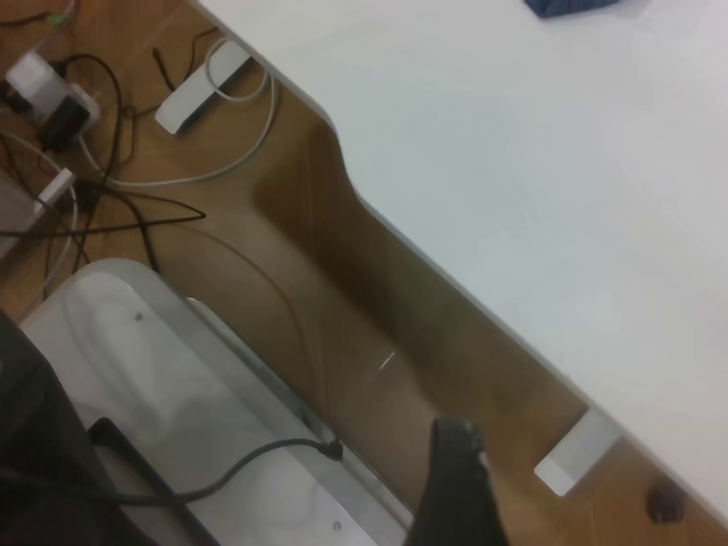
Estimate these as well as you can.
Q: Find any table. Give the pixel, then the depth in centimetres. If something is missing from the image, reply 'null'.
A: (546, 171), 39.0 centimetres
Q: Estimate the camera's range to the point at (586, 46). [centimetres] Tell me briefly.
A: In camera coordinates, the point at (586, 46) has a depth of 40.5 centimetres.
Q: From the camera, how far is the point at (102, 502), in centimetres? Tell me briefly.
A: The point at (102, 502) sits 35.2 centimetres from the camera.
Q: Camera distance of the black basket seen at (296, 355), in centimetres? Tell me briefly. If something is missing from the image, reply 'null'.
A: null
